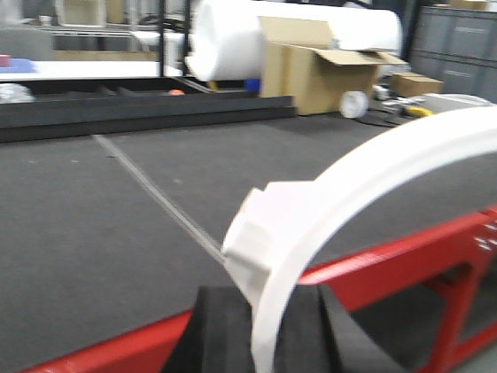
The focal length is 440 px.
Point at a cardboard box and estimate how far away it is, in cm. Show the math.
Pixel: (408, 84)
Endpoints: (390, 85), (442, 85)
Apparent size = 442 - 390 = 52 px
Actual size ≈ 24.0 cm
Depth = focal length × actual size / apparent size = 440 × 24.0 / 52 = 203.1 cm
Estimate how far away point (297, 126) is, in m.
1.53
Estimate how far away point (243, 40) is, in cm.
181.9
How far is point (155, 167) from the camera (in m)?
1.11
